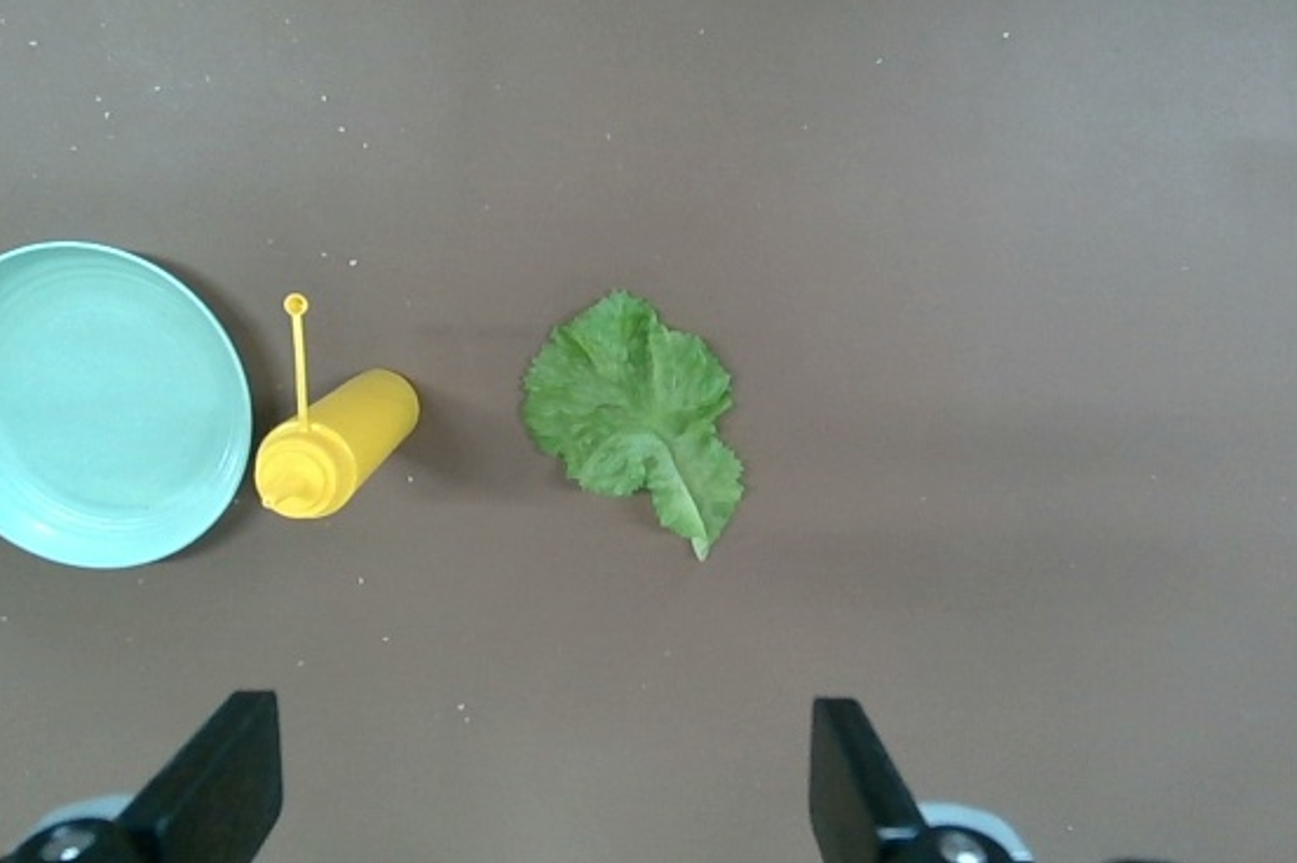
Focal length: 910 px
Prompt: Which is the smaller physical object here, the mint-green plate at (83, 385) or the lettuce at (625, 395)?
Response: the lettuce

Prompt: In the photo, is the lettuce at (625, 395) further right or further left than the yellow squeeze bottle at (322, 453)?
Response: right

Prompt: In camera terms, the target is the lettuce at (625, 395): what left/right, up/down and forward/back move should the mint-green plate at (83, 385) make to get there?
Response: right by 0.332 m / down by 0.006 m / back by 0.006 m

